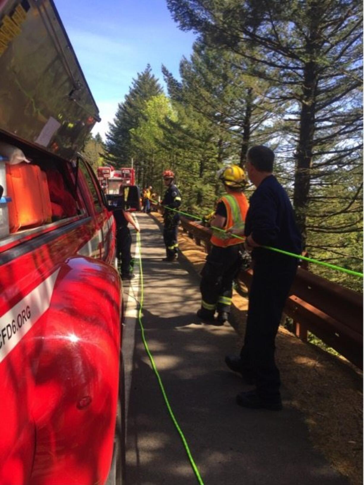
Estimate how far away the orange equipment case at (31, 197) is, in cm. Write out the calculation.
Edge pixels: (24, 163), (30, 228)
Real span ≈ 34.0 cm
Span in the image = √((30 − 24)² + (228 − 163)²) = 65 px
Focal length ≈ 400 px
Depth = focal length × real span / span in the image = 400 × 34.0 / 65 = 209.2 cm
